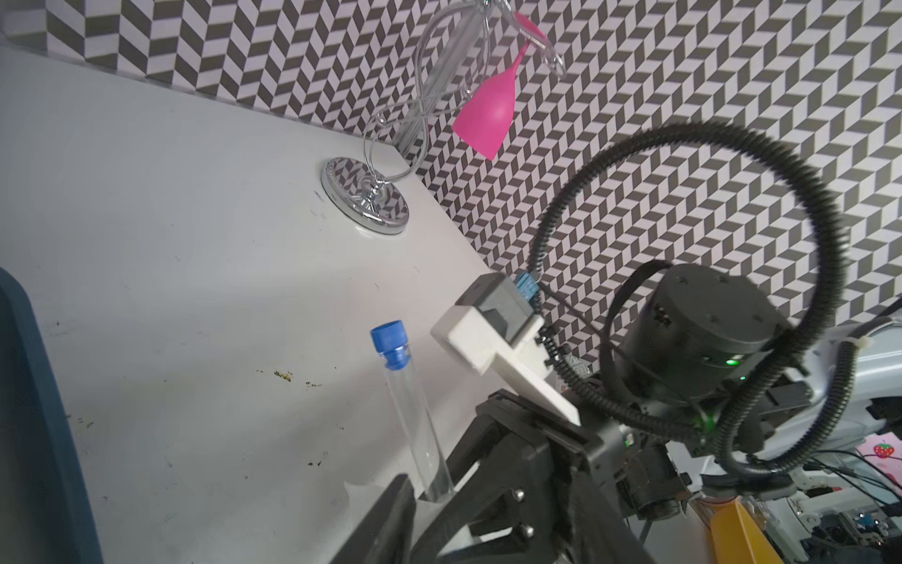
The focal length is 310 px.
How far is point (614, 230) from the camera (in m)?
0.64
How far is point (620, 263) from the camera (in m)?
0.65
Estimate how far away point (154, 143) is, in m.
0.34
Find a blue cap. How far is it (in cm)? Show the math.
Position in the image: (390, 335)
Edge pixels: (384, 324), (401, 368)
Size in the image = sqrt((401 - 384)^2 + (368 - 324)^2) = 47 px
True size ≈ 2.2 cm
Distance = focal length * true size / size in the image = 310 * 2.2 / 47 = 14.5 cm
